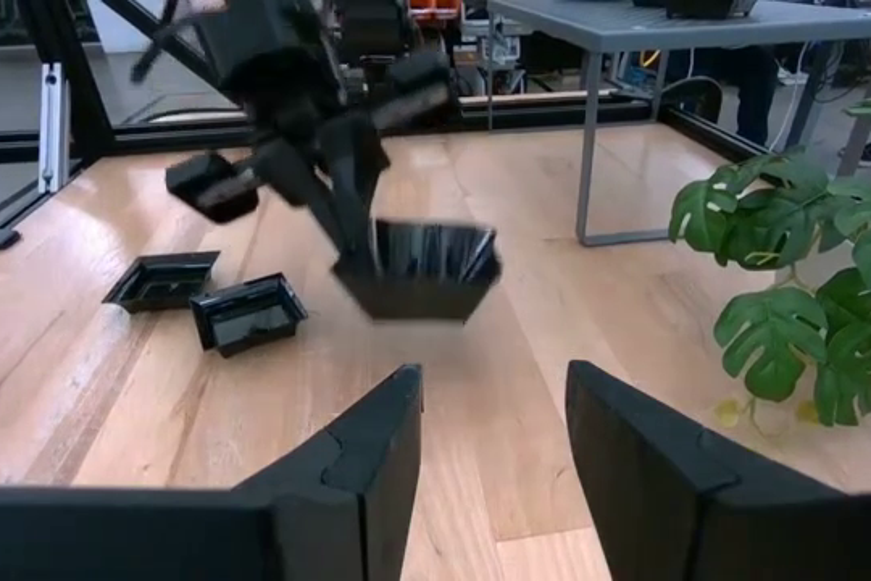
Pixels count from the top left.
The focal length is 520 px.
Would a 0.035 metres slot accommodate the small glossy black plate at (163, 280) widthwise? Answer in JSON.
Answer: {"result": false}
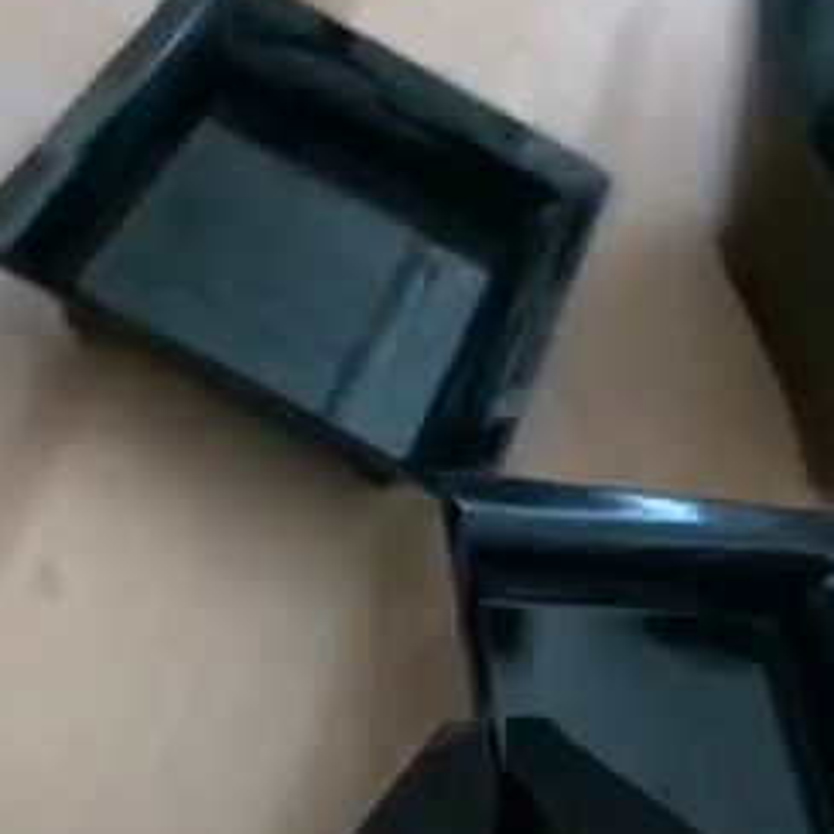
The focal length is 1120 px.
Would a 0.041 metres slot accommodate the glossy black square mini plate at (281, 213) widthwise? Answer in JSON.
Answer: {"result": false}
